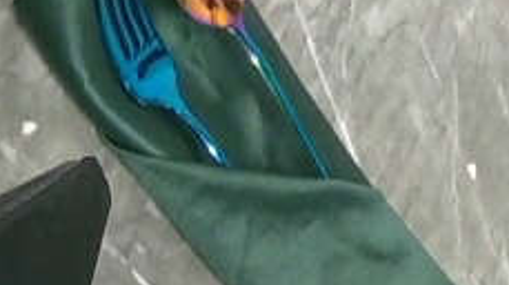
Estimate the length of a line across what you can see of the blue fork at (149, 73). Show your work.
Real span ≈ 2.2 cm
Edge pixels: (123, 86), (173, 62)
Span in pixels = √((173 − 123)² + (86 − 62)²) = 55 px
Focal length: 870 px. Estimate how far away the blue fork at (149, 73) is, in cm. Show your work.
Depth = focal length × real span / span in pixels = 870 × 2.2 / 55 = 34.8 cm
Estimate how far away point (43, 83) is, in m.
0.311
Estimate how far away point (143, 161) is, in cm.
32.0
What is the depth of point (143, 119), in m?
0.320
